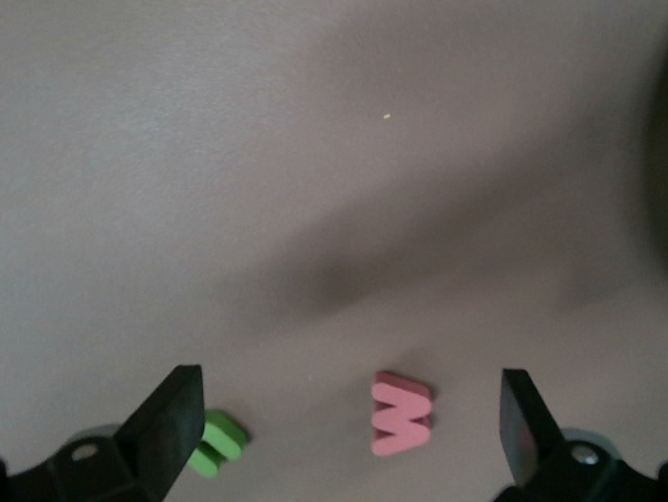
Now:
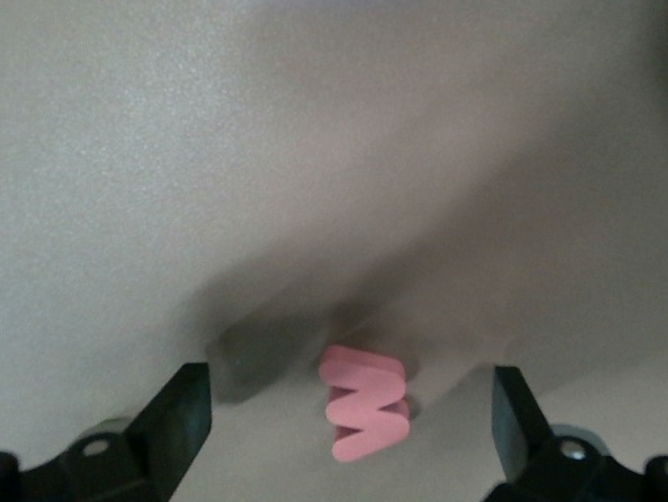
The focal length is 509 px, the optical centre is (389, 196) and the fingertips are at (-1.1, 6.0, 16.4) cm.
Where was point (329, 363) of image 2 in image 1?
[376, 385]
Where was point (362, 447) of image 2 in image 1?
[395, 446]
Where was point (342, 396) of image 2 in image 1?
[383, 409]
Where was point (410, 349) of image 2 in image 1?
[435, 377]
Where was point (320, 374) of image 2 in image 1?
[371, 392]
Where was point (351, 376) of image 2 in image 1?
[391, 395]
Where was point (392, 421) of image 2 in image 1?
[419, 429]
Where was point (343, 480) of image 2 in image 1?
[380, 470]
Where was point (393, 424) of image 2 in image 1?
[420, 431]
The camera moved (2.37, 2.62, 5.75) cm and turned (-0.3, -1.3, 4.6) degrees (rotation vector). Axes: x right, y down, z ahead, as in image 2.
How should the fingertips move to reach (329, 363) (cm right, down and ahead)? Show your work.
Match in image 1: (376, 385)
Lens distortion: small
Without the rotation = (376, 385) rotated by (0.3, 1.3, -4.6) degrees = (403, 382)
Disparity in x = 403 - 329 = 74 px
Pixels from centre = 403 - 389 = 14 px
Depth = (focal length × move right - pixels from centre × move ahead) / disparity = (509 × 2.37 - 14 × 5.75) / 74 = (1206.33 - 80.5) / 74 = 1125.83 / 74 = 15.2 cm
Right of the camera = (x - centre x) × depth / focal length = (329 - 389) × 15.2 / 509 = -1.8 cm
Down from the camera = (y - centre y) × depth / focal length = (363 - 196) × 15.2 / 509 = 5.0 cm
From the fingertips = (right, down, depth) - fingertips = (-1.8, 5.0, 15.2) - (-1.1, 6.0, 16.4) = (-0.7, -1.0, -1.2) cm
If I closed now, would that point be between the fingertips? maybe
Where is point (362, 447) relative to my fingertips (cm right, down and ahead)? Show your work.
Match in image 1: (395, 446)
Lens distortion: small
Without the rotation = (395, 446) rotated by (0.3, 1.3, -4.6) degrees = (426, 441)
Disparity in x = 426 - 362 = 64 px
Pixels from centre = 426 - 389 = 37 px
Depth = (focal length × move right - pixels from centre × move ahead) / disparity = (509 × 2.37 - 37 × 5.75) / 64 = (1206.33 - 212.75) / 64 = 993.58 / 64 = 15.5 cm
Right of the camera = (x - centre x) × depth / focal length = (362 - 389) × 15.5 / 509 = -0.8 cm
Down from the camera = (y - centre y) × depth / focal length = (447 - 196) × 15.5 / 509 = 7.6 cm
From the fingertips = (right, down, depth) - fingertips = (-0.8, 7.6, 15.5) - (-1.1, 6.0, 16.4) = (0.3, 1.6, -0.9) cm
If I closed now, would that point be between the fingertips? maybe
